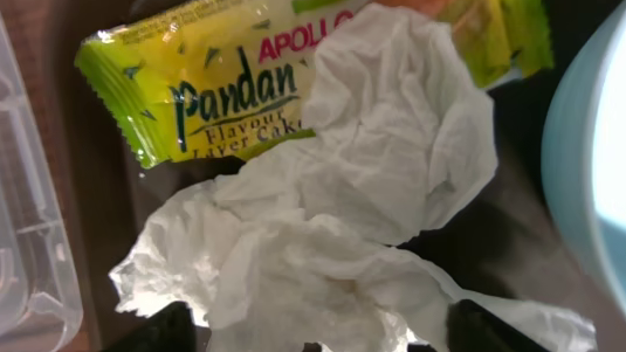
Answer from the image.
Q: Still short of the white tissue located at <260, 248> after the jaws advance 0.9 inches straight ahead?
A: no
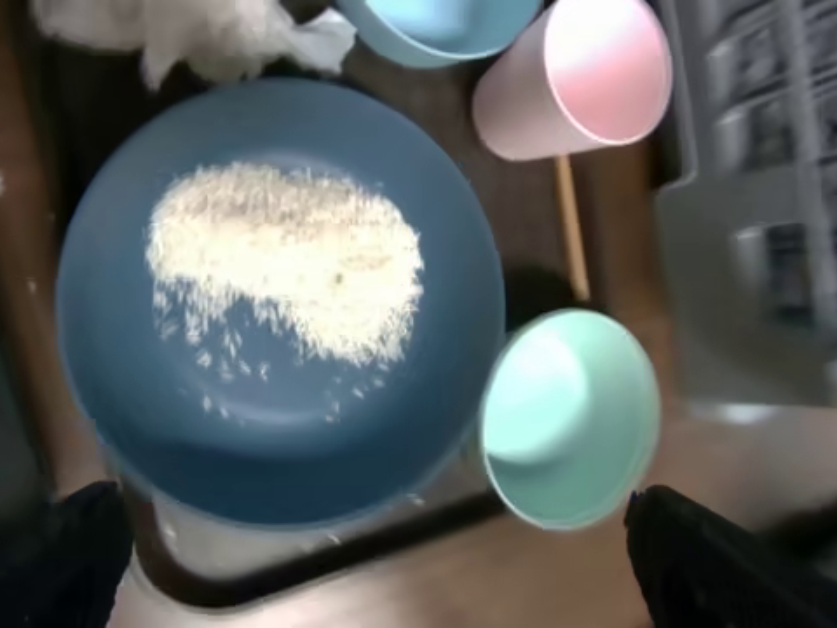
Q: Still short of the small pink-and-white cup after the jaws advance 13 inches straight ahead?
A: no
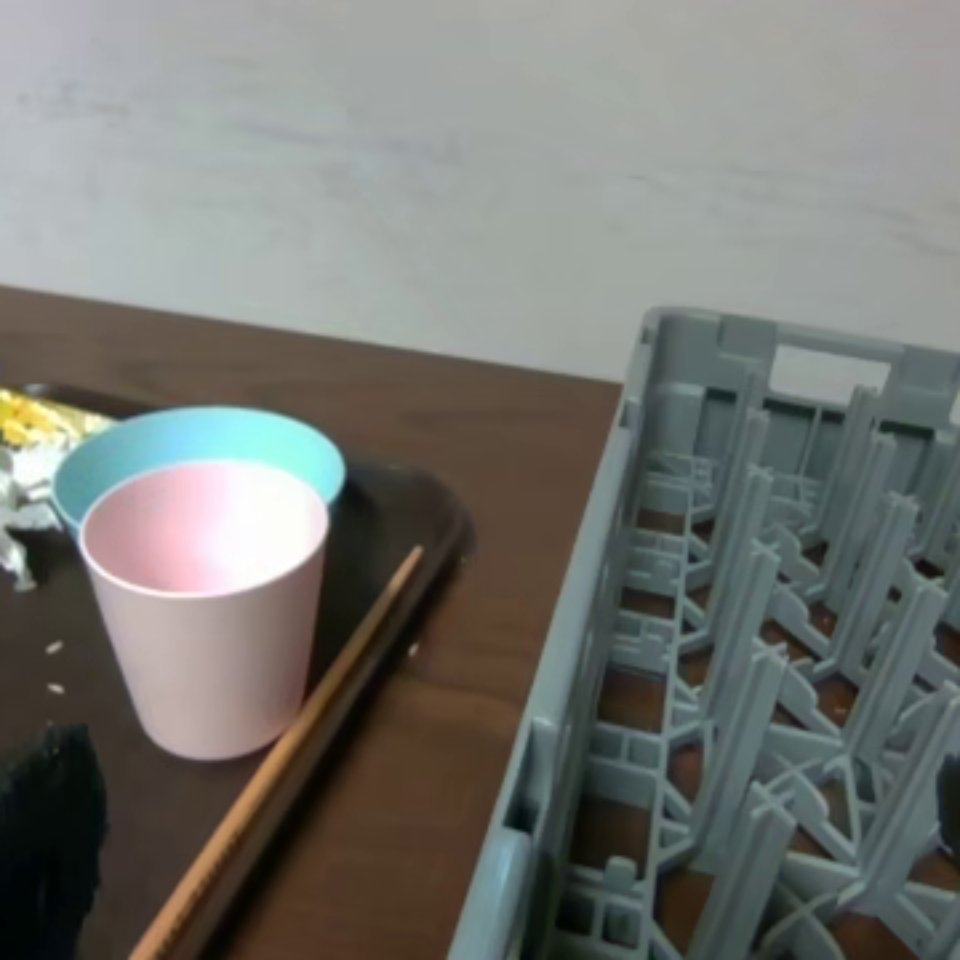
Q: Still short of the cup located at <206, 532> after the jaws advance 20 inches straight ahead?
A: no
